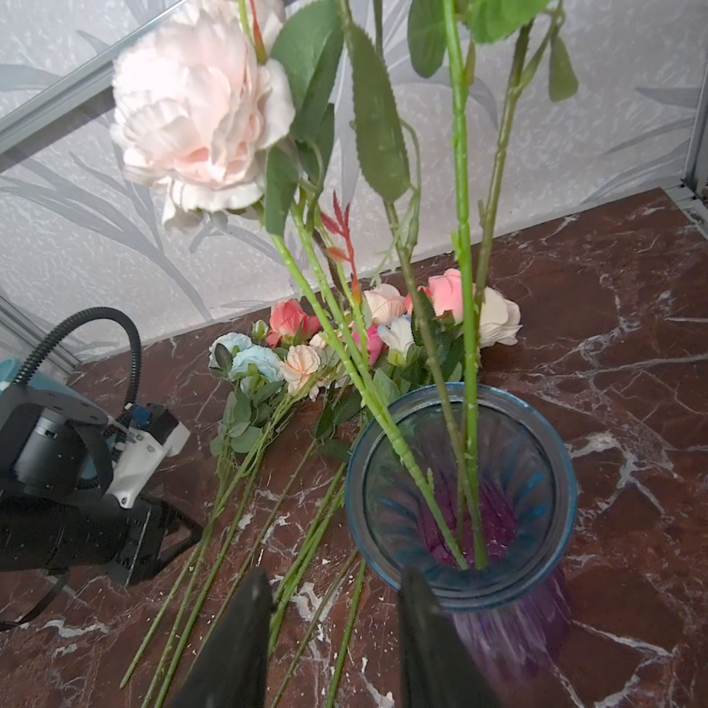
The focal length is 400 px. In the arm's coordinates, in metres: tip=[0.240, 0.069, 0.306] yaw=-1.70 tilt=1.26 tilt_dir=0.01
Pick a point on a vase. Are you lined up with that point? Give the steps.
Vase: pixel (505, 603)
Going straight down, the gripper lands at: (489, 702)
Error right in the image ≈ 0.036 m
Error up in the image ≈ 0.011 m
Image right, in the arm's axes = (cos(yaw), sin(yaw)) = (cos(-1.70), sin(-1.70)) = (-0.129, -0.992)
Image up, in the arm's axes = (-sin(yaw), cos(yaw)) = (0.992, -0.129)
Move = error right × image right + error up × image up = 0.036 × (-0.129, -0.992) + 0.011 × (0.992, -0.129) = (0.006, -0.037) m
Target = tip + move = (0.240, 0.069) + (0.006, -0.037) = (0.246, 0.032) m
Distance to move = √(0.006² + (-0.037)²) = 0.037 m
Lined up (within 0.02 m)? 0.037 ≥ 0.02, so no
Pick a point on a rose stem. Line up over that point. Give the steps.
Rose stem: pixel (360, 586)
Going straight down, the gripper lands at: (489, 702)
Error right in the image ≈ -0.095 m
Error up in the image ≈ 0.084 m
Image right, in the arm's axes = (cos(yaw), sin(yaw)) = (cos(-1.70), sin(-1.70)) = (-0.129, -0.992)
Image up, in the arm's axes = (-sin(yaw), cos(yaw)) = (0.992, -0.129)
Move = error right × image right + error up × image up = -0.095 × (-0.129, -0.992) + 0.084 × (0.992, -0.129) = (0.096, 0.083) m
Target = tip + move = (0.240, 0.069) + (0.096, 0.083) = (0.336, 0.152) m
Distance to move = √(0.096² + 0.083²) = 0.127 m
Already lined up (within 0.02 m)? 0.127 ≥ 0.02, so no
